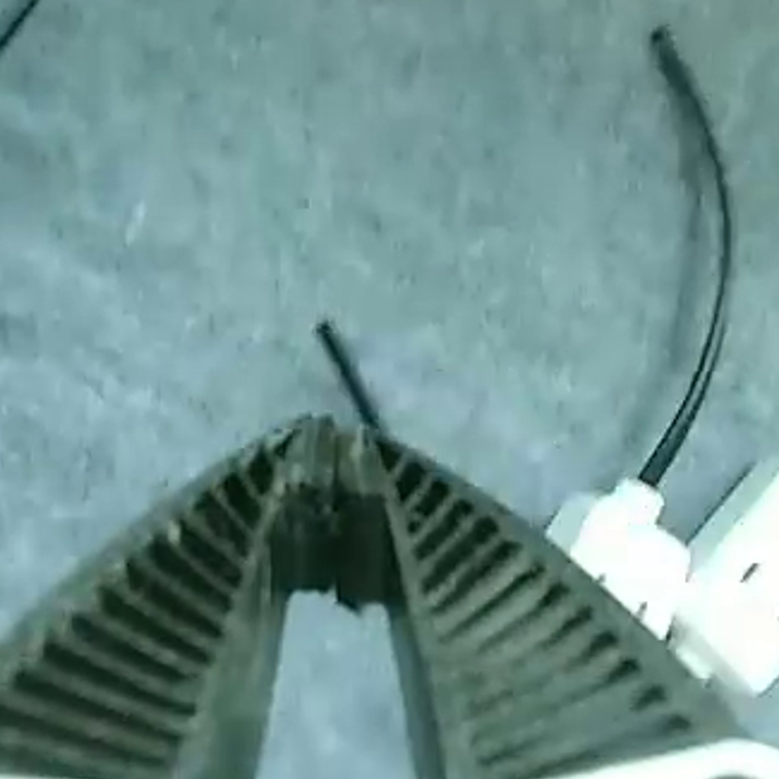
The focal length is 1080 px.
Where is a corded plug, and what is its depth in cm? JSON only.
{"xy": [607, 533], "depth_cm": 25.2}
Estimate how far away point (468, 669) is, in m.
0.086
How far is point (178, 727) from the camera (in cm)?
8.2
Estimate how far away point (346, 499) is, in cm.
10.8
